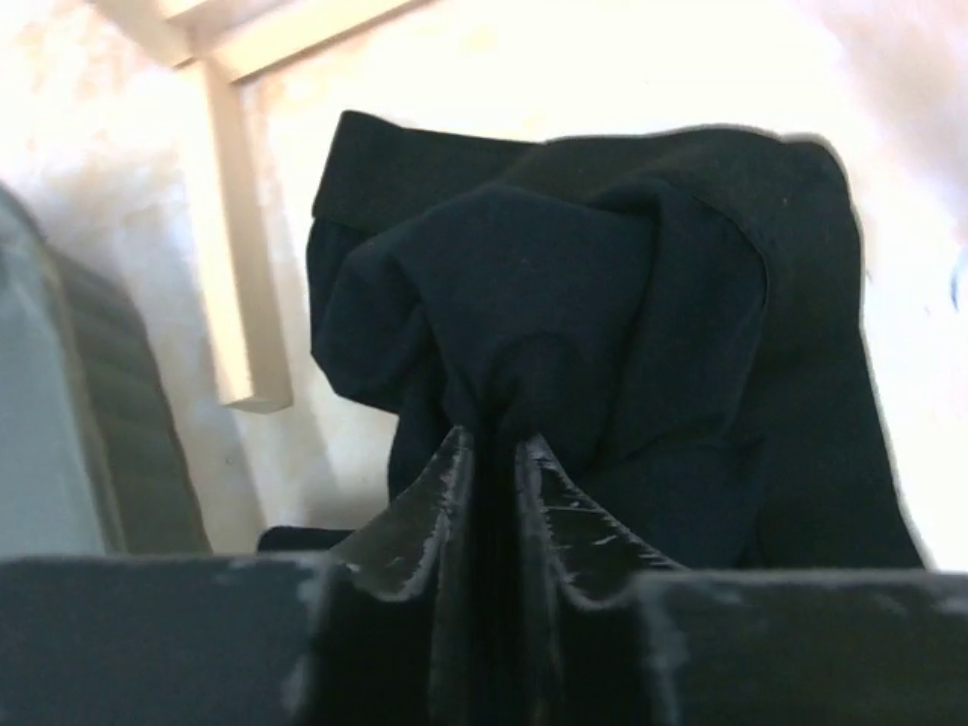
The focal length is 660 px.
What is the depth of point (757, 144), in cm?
16.5
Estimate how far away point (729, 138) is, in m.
0.167
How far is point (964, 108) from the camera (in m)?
0.184
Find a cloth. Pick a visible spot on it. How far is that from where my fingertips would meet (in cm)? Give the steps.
Where the fingertips would meet: pixel (496, 448), depth ≈ 14.9 cm
Cloth: pixel (586, 291), depth ≈ 14.5 cm
Ahead = object depth - fingertip depth = 14.5 - 14.9 = -0.4 cm
Right of the fingertips ≈ 2.0 cm
Down from the fingertips ≈ -3.5 cm
Total distance = √(ahead² + right² + down²) = √((-0.4)² + 2.0² + (-3.5)²) = 4.1 cm
